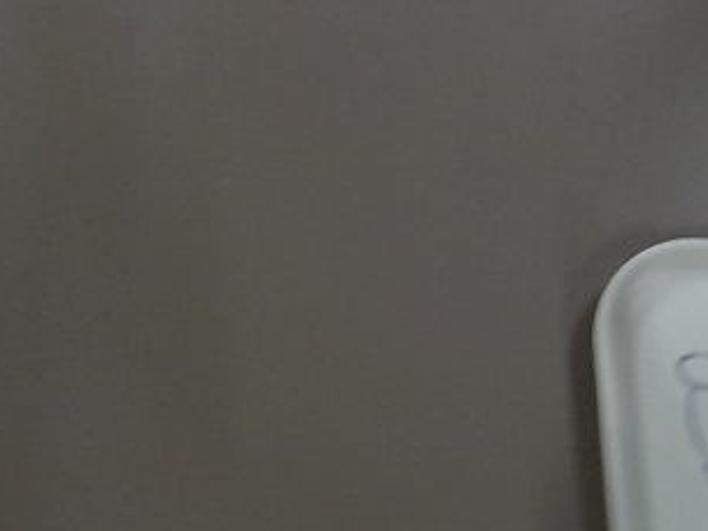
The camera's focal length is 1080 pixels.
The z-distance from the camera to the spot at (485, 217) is 356 millimetres.
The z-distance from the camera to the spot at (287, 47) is 373 millimetres.
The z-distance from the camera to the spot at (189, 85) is 366 millimetres.
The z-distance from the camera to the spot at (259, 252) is 348 millimetres.
